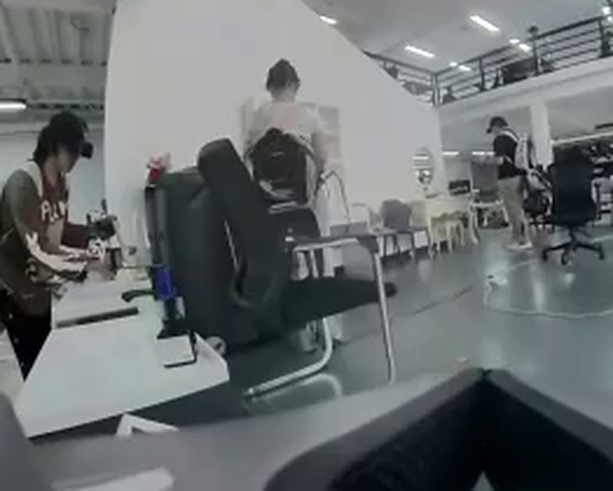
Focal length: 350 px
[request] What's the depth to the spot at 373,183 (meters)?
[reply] Maybe 4.469 meters.
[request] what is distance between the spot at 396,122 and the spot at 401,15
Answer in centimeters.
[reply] Somewhere around 498.1 centimeters.
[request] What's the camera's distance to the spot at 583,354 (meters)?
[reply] 1.167 meters.
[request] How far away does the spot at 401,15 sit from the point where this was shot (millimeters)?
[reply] About 7572 millimeters from the camera.
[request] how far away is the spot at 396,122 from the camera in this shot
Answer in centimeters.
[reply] That's 465.1 centimeters.
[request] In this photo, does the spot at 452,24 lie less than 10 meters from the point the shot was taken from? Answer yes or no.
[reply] yes
